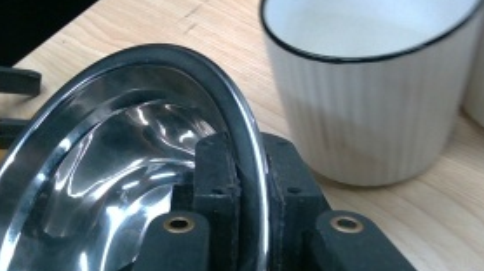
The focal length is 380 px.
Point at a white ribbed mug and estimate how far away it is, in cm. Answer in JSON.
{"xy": [371, 7], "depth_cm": 19.2}
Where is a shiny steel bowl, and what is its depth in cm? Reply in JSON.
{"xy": [98, 158], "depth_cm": 17.7}
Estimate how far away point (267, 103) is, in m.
0.264
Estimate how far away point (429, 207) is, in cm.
18.6
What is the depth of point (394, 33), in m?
0.197
